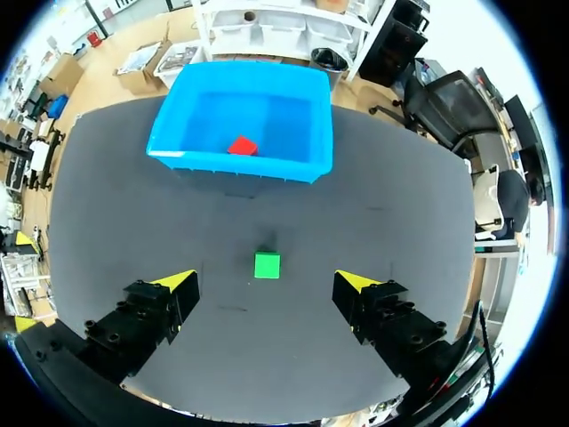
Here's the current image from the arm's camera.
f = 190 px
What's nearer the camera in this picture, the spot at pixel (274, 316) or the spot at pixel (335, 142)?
The spot at pixel (274, 316).
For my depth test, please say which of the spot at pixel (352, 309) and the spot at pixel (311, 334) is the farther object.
The spot at pixel (311, 334) is further.
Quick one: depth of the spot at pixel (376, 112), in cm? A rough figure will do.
Estimated at 112 cm.
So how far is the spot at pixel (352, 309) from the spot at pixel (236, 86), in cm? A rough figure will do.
Looks like 33 cm.
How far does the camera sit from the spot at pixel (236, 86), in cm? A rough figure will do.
It's roughly 26 cm from the lens.
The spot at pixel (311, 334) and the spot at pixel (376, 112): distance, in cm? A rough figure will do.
144 cm or so.
